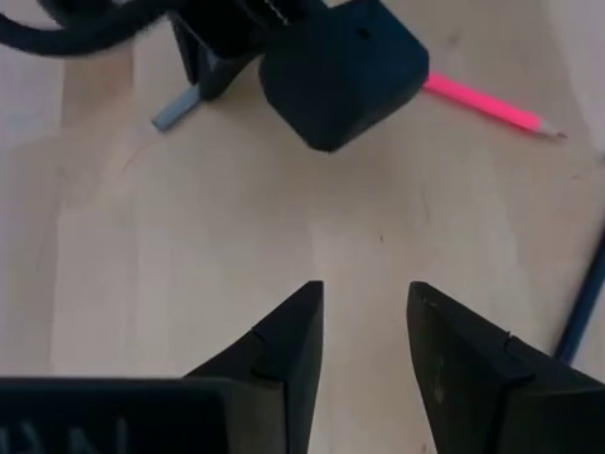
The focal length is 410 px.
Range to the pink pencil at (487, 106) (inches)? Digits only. 7.8
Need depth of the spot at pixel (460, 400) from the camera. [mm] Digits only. 70
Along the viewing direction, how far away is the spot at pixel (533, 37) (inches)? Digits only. 8.1
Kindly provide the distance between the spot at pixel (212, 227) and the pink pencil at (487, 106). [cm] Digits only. 15.3
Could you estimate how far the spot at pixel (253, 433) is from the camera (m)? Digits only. 0.047
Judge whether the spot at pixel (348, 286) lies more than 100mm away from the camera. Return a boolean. True
